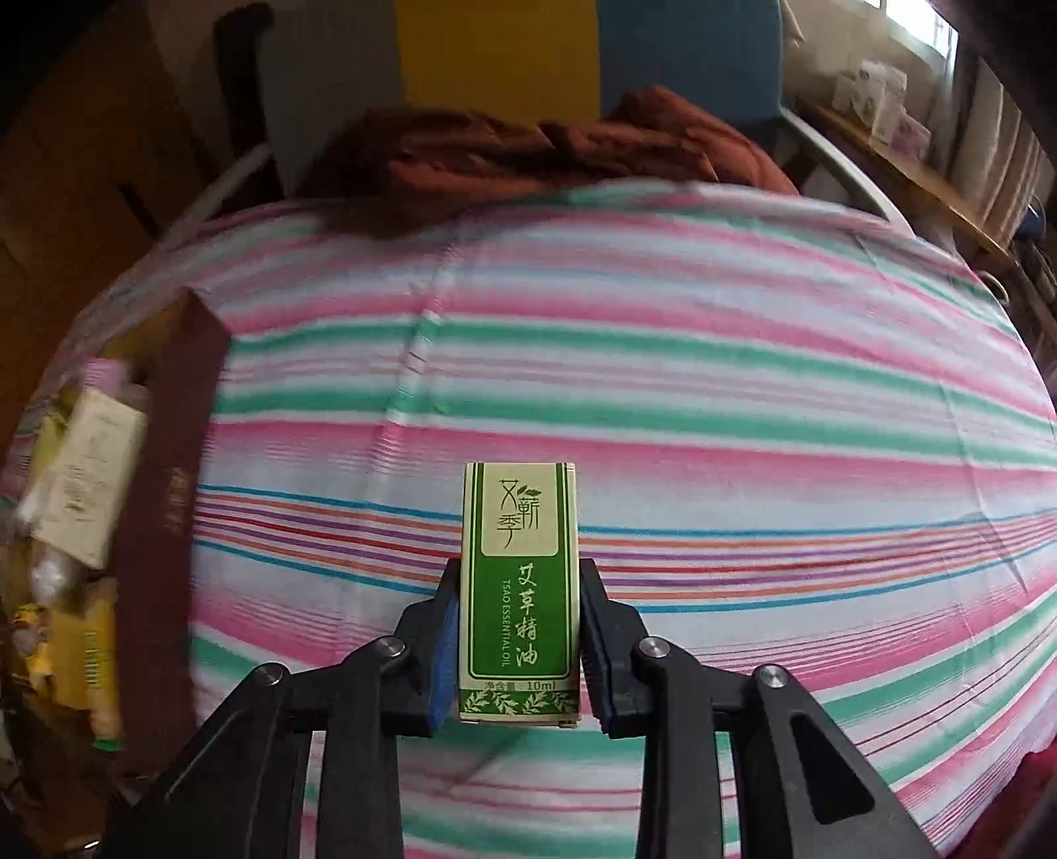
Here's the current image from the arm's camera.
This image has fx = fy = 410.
[request] How much distance separates the camera from the small green essential-oil carton at [519, 582]? (Unit: m) No need to be exact. Reply in plain English.
[reply] About 0.10 m.
[request] is the small green essential-oil carton at [519, 582] over 0.02 m wide
True or false?
[reply] true
